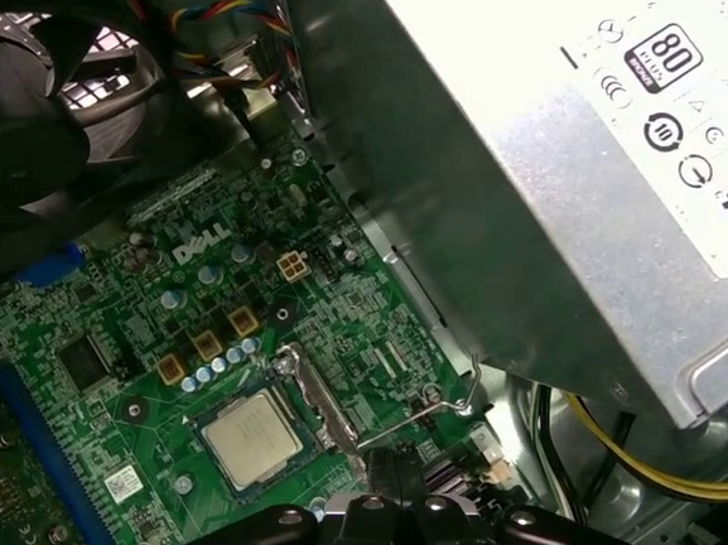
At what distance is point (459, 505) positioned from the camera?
11.2 centimetres

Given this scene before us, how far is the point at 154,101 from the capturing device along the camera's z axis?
0.498 ft

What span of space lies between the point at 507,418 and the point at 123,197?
0.183 metres

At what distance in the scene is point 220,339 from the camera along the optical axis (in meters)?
0.212

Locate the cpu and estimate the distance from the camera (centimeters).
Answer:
[252,439], 20.7 centimeters

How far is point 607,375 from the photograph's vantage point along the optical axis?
3.59 inches

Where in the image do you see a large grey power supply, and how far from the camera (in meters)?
(567, 150), 0.082 meters

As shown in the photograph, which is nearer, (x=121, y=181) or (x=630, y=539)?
(x=121, y=181)

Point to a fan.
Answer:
[23,125]

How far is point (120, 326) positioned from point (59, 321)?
1.06 inches

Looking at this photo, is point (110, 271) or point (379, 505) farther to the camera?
point (110, 271)

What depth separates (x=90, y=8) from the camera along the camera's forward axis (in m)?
0.093

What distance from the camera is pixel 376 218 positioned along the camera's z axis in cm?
23.0

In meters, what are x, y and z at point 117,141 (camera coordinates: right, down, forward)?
(-0.081, -0.043, 0.162)

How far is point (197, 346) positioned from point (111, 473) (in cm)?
6.6

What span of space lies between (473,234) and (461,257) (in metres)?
0.024

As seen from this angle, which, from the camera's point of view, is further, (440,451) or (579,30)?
(440,451)

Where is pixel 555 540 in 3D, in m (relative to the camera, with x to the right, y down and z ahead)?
(0.038, 0.053, 0.098)

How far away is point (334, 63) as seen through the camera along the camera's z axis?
0.138 metres

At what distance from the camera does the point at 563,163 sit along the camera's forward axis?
82 millimetres
